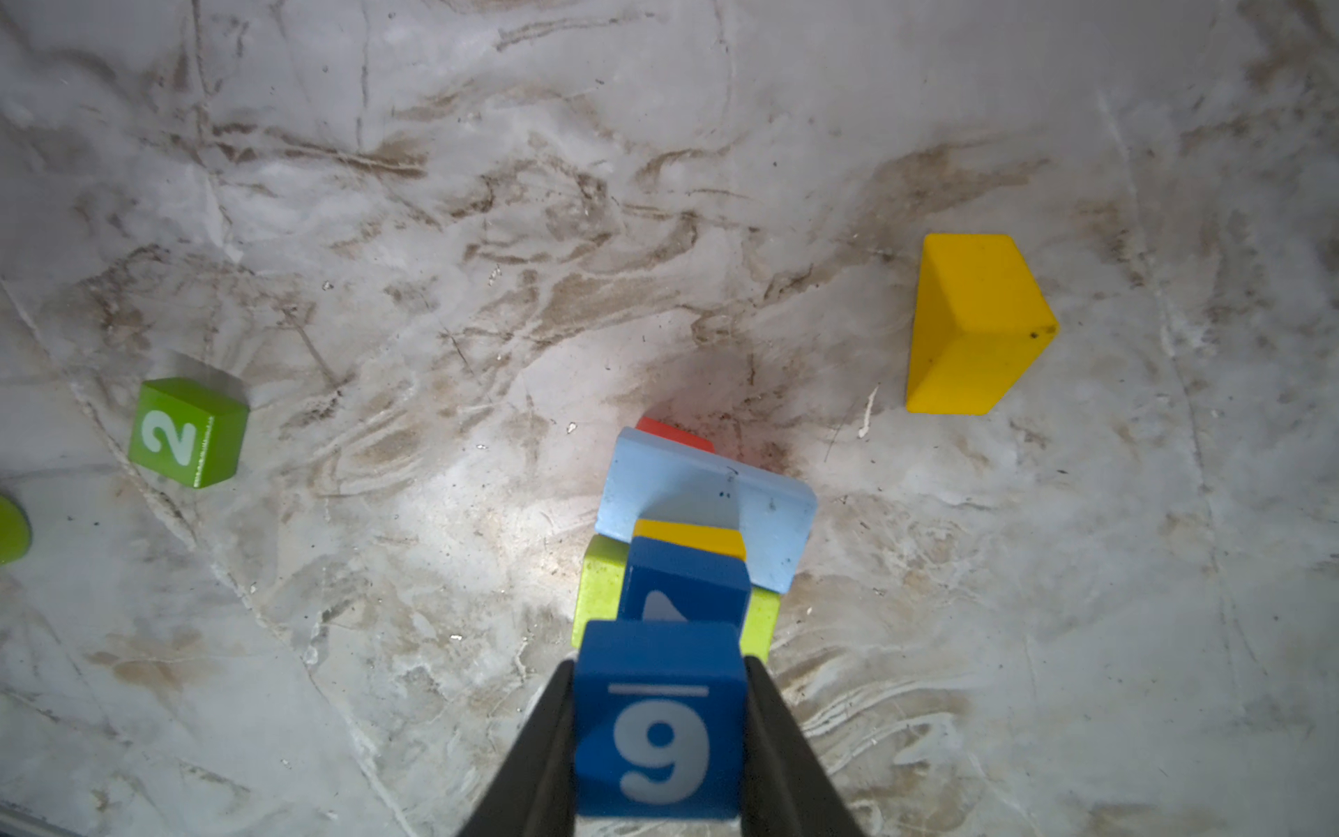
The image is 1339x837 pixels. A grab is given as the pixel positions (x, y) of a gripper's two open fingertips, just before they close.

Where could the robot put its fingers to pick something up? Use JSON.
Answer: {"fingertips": [[858, 324], [1079, 308]]}

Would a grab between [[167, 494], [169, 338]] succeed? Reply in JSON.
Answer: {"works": true}

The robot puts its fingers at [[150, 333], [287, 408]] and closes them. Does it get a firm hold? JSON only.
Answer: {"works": false, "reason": "slips"}

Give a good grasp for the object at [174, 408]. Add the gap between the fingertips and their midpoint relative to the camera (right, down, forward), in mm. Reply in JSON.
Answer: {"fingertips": [[134, 392], [268, 465]], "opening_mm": 58, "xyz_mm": [-181, 5, 185]}

